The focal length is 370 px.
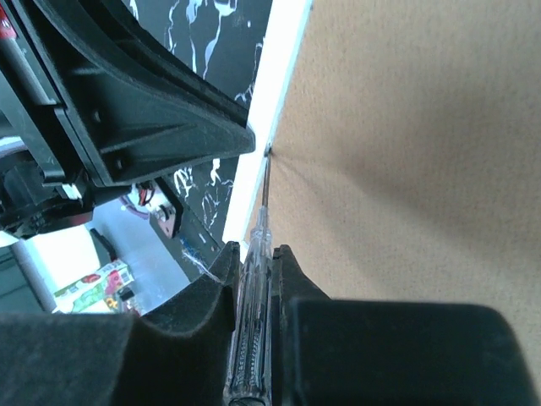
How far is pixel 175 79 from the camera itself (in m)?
0.188

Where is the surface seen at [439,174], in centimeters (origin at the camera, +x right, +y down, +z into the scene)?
(6.4, -1.1, 13.9)

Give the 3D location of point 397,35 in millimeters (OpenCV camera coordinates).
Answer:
(45, -59, 129)

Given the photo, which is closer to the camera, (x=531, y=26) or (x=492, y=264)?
(x=531, y=26)

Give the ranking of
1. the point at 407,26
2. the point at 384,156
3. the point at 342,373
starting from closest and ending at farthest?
the point at 342,373
the point at 407,26
the point at 384,156

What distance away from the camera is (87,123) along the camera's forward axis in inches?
6.57

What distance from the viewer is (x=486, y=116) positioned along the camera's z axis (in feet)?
0.387

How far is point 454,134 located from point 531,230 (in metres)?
0.042

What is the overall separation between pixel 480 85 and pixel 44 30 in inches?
6.25

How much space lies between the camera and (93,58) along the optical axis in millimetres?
149

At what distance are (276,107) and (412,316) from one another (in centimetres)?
16.3

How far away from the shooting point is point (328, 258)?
208 millimetres

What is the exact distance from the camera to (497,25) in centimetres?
10.6

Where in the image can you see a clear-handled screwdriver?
(264, 186)

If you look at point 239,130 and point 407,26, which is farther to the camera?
point 239,130

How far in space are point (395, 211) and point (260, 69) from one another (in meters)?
0.094

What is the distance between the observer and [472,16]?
0.359ft

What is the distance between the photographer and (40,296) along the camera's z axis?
211.7 centimetres

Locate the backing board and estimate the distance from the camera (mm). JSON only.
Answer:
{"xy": [467, 168], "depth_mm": 130}
